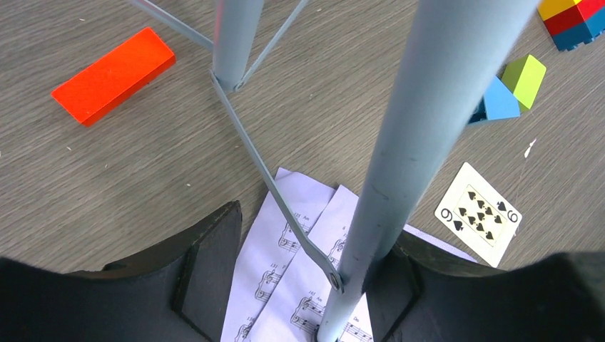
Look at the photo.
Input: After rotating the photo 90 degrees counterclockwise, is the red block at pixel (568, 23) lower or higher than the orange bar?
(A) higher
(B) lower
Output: A
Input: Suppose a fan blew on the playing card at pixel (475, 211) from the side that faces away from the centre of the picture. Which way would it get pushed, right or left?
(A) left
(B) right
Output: A
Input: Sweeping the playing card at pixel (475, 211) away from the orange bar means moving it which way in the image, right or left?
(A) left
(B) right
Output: B
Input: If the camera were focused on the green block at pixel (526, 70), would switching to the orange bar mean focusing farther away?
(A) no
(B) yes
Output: A
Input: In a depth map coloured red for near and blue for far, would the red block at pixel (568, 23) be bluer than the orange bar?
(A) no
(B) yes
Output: B
